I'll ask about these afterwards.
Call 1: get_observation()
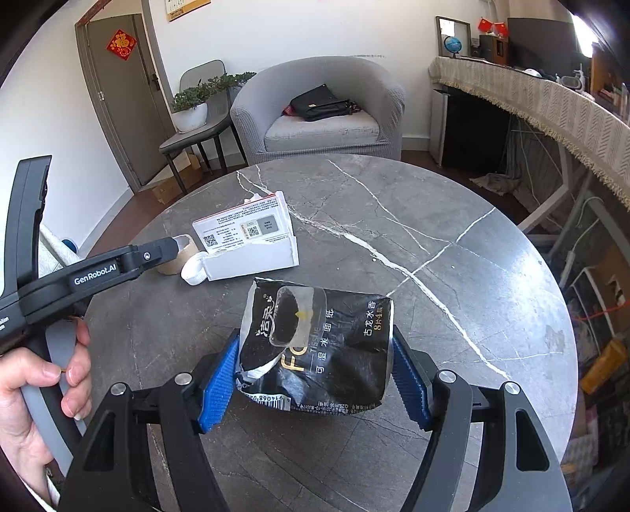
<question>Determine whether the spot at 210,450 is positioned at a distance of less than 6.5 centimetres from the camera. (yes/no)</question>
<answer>no</answer>
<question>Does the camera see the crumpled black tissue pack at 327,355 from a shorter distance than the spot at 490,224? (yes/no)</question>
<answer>yes</answer>
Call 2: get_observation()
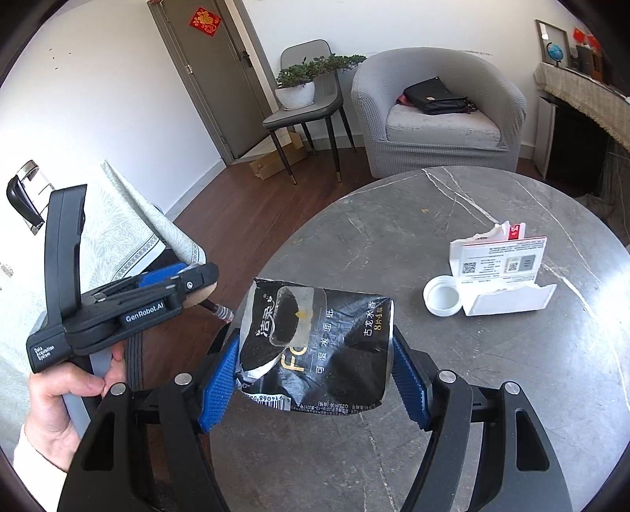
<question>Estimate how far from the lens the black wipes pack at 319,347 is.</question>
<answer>9.8 centimetres</answer>
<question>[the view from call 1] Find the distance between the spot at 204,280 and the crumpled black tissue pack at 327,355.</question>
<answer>14.0 centimetres</answer>
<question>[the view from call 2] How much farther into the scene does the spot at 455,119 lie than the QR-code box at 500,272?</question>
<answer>58.2 centimetres</answer>
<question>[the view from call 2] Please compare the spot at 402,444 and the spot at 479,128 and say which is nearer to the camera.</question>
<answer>the spot at 402,444</answer>
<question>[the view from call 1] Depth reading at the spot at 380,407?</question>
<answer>11.2 centimetres</answer>
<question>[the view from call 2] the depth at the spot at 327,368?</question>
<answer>9.4 centimetres</answer>
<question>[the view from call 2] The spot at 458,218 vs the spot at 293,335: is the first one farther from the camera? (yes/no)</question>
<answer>yes</answer>
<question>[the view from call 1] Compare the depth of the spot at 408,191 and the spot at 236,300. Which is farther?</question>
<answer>the spot at 408,191</answer>
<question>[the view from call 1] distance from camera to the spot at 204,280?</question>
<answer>19.2 centimetres</answer>
